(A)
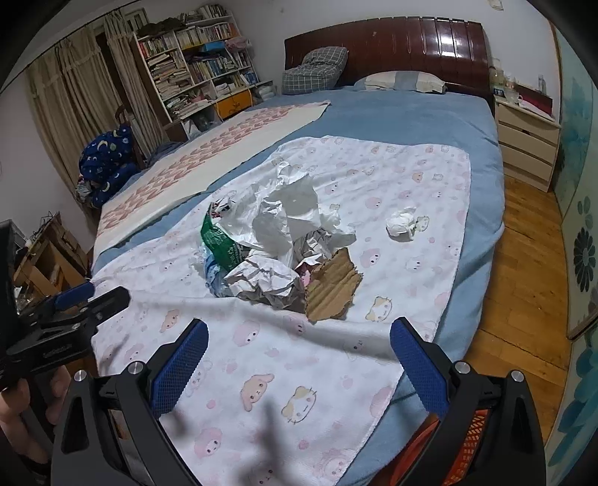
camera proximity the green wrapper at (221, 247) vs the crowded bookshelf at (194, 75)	the green wrapper
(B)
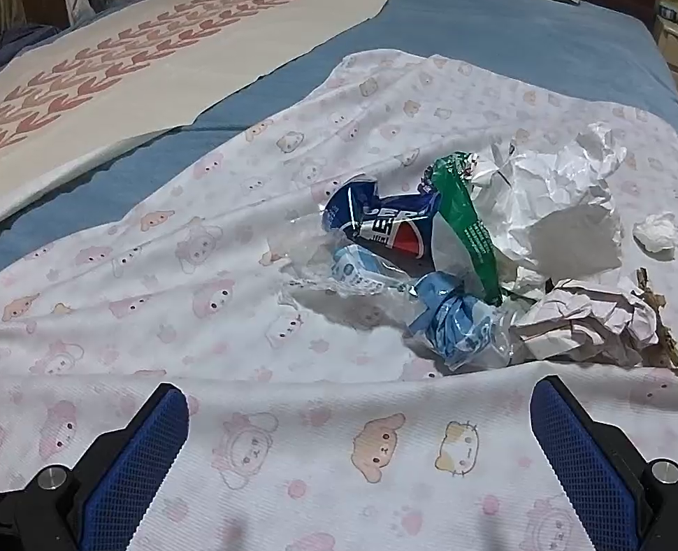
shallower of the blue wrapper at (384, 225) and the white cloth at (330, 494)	the white cloth
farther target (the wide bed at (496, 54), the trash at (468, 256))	the wide bed
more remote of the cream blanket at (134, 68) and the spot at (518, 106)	the cream blanket at (134, 68)
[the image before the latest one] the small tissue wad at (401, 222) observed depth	274 millimeters
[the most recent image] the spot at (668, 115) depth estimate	505 millimeters
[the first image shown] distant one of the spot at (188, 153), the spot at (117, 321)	the spot at (188, 153)
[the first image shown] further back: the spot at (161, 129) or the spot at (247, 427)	the spot at (161, 129)
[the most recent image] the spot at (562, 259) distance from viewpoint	220 millimeters
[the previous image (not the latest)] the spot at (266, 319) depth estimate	232 millimeters
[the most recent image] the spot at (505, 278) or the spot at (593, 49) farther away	the spot at (593, 49)
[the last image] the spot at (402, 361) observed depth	239 millimeters
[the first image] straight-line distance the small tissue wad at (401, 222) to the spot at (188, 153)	1277 millimeters
